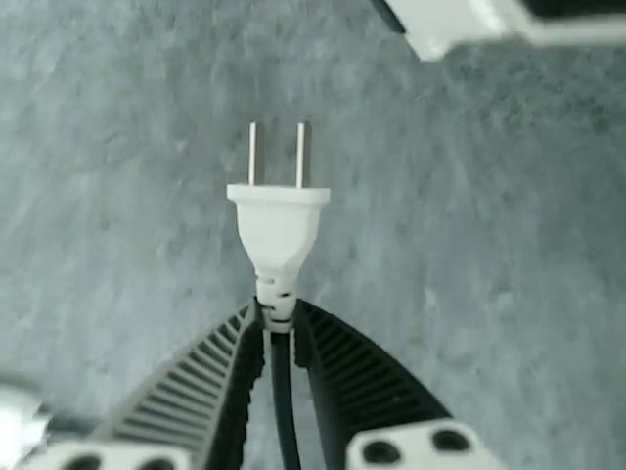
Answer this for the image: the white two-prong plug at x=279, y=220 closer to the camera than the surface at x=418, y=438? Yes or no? No.
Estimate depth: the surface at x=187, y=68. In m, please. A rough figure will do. 0.21 m.
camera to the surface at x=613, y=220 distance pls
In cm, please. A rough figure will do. 18 cm.
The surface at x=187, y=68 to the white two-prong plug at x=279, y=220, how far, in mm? 134 mm.
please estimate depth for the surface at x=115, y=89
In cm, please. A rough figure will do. 22 cm.
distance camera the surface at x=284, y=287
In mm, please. 121 mm.
